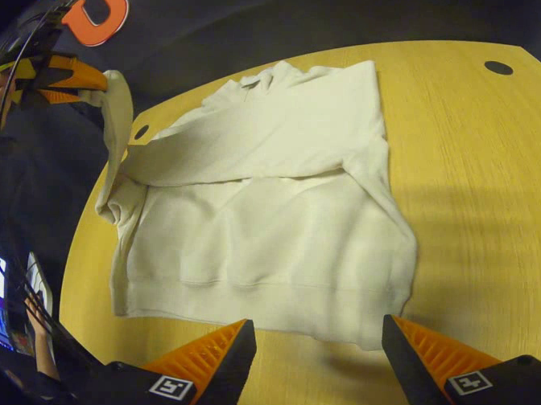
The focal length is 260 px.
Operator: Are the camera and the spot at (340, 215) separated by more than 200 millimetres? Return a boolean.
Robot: True
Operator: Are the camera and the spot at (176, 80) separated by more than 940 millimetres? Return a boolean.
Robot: False
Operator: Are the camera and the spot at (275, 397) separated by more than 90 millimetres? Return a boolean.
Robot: True
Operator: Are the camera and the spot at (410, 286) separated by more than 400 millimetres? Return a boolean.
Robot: False
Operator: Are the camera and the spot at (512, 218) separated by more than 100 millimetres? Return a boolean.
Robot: True
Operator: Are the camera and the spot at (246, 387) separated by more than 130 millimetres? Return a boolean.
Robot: True
